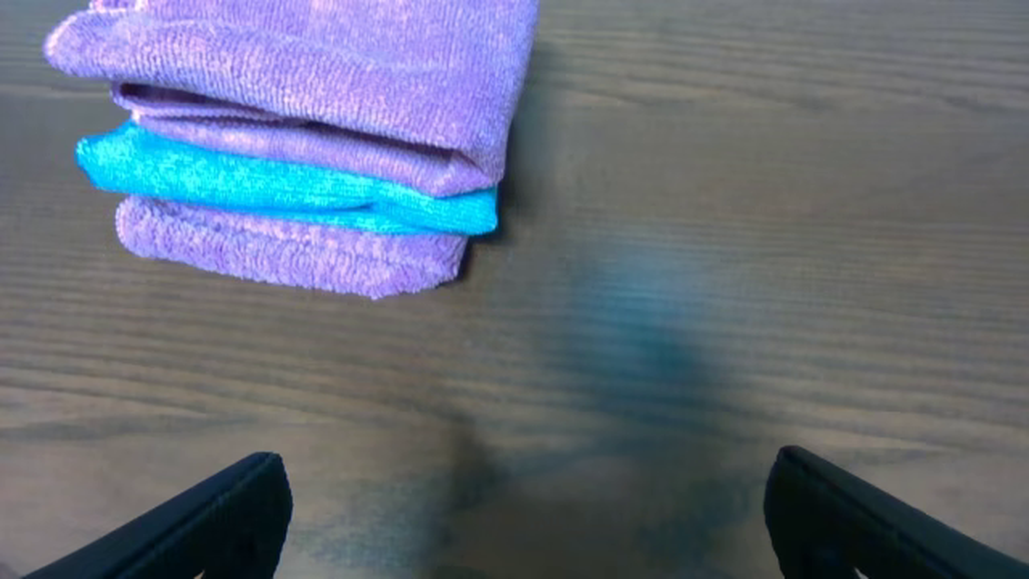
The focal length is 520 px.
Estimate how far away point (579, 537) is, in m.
0.171
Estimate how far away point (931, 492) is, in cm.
17.5
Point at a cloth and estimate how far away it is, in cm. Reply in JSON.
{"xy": [365, 87], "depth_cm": 16.2}
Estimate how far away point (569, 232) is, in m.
0.237
